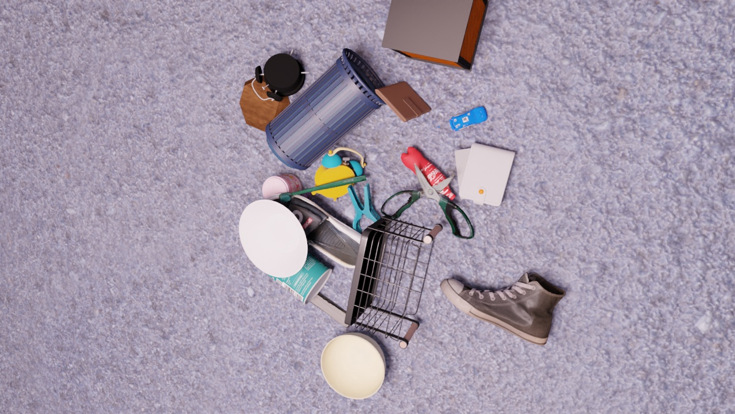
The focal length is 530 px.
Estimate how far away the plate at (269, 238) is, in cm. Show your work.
Opposite edges: (273, 200), (273, 277)
True size parallel to the image plane ≈ 16.2 cm
Apparent size = 277 − 200 = 77 px
Depth = focal length × true size ÷ apparent size = 530 × 16.2 ÷ 77 = 111.5 cm
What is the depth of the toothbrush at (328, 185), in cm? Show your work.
Opposite edges: (278, 199), (366, 179)
True size parallel to the image plane ≈ 19.0 cm
Apparent size = √((366 − 278)² + (199 − 179)²) = 90 px
Depth = focal length × true size ÷ apparent size = 530 × 19.0 ÷ 90 = 111.9 cm
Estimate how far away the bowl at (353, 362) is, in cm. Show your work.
Opposite edges: (353, 332), (353, 399)
True size parallel to the image plane ≈ 15.1 cm
Apparent size = 399 − 332 = 67 px
Depth = focal length × true size ÷ apparent size = 530 × 15.1 ÷ 67 = 119.4 cm
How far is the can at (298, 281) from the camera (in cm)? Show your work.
Opposite edges: (271, 276), (306, 303)
True size parallel to the image plane ≈ 10.1 cm
Apparent size = √((306 − 271)² + (303 − 276)²) = 44 px
Depth = focal length × true size ÷ apparent size = 530 × 10.1 ÷ 44 = 121.7 cm
